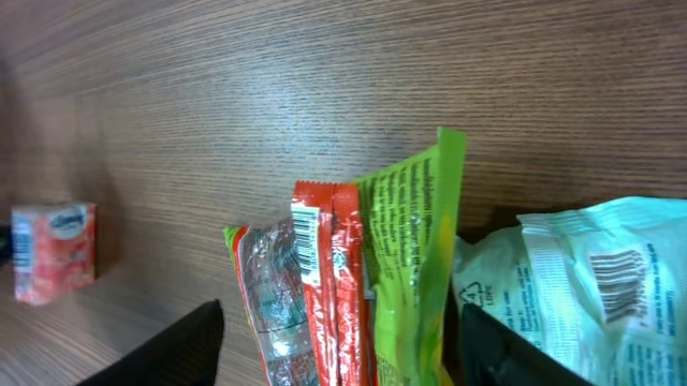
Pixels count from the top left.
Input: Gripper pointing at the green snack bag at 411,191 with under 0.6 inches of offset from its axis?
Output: No
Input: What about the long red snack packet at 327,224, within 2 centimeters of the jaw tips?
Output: No
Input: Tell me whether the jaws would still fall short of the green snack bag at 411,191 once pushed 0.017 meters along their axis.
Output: Yes
